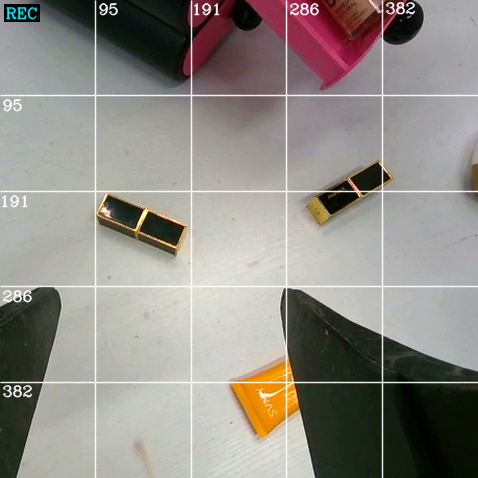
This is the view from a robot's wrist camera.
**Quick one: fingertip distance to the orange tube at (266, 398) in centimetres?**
20.3

